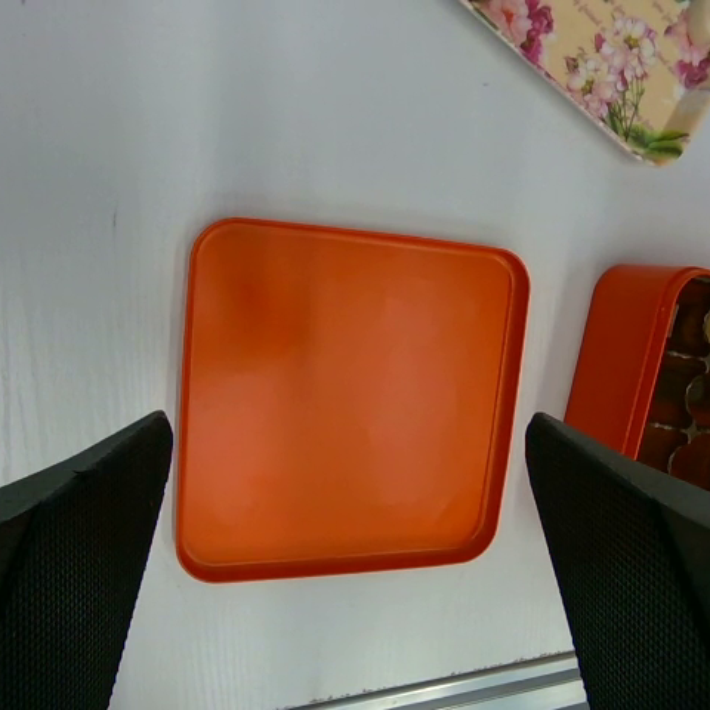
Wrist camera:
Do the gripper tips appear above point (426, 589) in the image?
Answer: yes
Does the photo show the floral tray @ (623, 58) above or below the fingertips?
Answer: above
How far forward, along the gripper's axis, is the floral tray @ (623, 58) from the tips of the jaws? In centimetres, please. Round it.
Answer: ~26cm
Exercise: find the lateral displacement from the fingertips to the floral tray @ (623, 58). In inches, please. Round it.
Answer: 6in to the right
